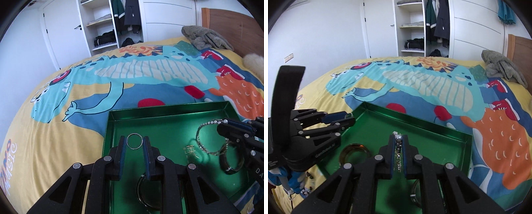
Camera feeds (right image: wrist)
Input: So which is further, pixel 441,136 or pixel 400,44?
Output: Pixel 400,44.
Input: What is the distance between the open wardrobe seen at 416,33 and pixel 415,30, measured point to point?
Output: Around 5.4 centimeters.
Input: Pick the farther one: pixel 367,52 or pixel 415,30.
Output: Pixel 367,52.
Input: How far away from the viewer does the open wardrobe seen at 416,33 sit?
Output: Around 135.9 centimeters.
